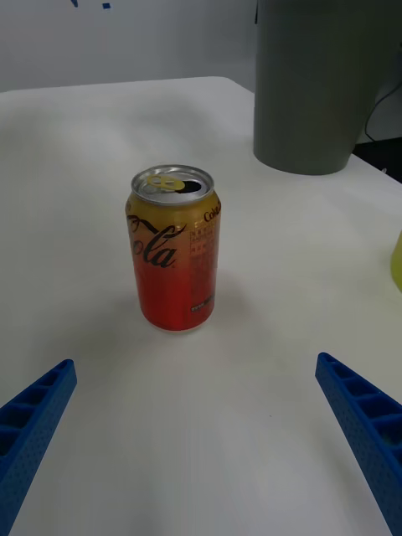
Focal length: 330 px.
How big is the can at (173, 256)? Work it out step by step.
Real size ≈ 12.5 cm
Opposite edges: (173, 165), (173, 330)
Size in the image = 330 - 165 = 165 px
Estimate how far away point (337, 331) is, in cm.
27.9
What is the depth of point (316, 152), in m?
0.47
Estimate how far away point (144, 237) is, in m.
0.21
